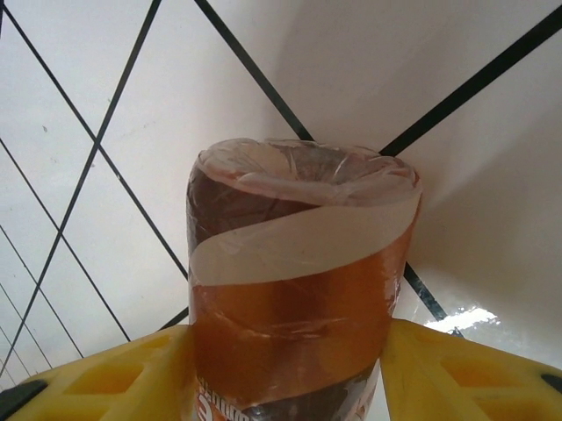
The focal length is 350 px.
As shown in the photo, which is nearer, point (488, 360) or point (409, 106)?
point (488, 360)

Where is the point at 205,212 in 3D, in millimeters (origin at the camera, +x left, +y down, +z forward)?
(15, 0, 70)

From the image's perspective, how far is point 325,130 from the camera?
4.27 inches

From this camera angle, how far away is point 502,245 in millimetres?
90

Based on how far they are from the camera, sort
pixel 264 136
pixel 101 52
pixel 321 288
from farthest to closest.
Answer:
1. pixel 101 52
2. pixel 264 136
3. pixel 321 288

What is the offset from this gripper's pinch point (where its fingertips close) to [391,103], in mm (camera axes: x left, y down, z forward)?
(-28, -65, 2)

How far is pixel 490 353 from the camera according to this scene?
2.75 inches

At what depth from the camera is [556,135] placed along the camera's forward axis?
77 mm

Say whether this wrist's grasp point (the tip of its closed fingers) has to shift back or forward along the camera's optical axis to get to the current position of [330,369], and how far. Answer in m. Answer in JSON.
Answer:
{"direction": "back", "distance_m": 0.020}

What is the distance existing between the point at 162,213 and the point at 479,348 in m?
0.14

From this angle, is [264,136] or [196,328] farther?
[264,136]

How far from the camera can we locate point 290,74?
109 millimetres

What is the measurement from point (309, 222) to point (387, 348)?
4.3 cm

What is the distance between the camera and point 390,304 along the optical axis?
3.13 inches

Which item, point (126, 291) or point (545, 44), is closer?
point (545, 44)

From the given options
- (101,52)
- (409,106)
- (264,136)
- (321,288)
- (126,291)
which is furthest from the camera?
(126,291)

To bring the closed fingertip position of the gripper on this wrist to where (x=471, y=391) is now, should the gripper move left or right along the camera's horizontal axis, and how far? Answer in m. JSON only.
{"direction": "right", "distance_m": 0.030}

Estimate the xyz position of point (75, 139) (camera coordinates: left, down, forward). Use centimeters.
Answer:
(11.6, -4.2, 19.4)

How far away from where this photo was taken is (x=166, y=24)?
13.1 cm

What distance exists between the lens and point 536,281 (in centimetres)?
8.9

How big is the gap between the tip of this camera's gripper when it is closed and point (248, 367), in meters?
0.02

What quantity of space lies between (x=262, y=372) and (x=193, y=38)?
11.5cm

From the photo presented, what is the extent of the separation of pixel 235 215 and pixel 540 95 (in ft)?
0.24

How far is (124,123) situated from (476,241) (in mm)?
154

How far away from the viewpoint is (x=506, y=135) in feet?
0.27

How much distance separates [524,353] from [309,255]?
7.6cm

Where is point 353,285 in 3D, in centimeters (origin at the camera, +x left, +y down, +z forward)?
(-1.4, 1.4, 6.9)
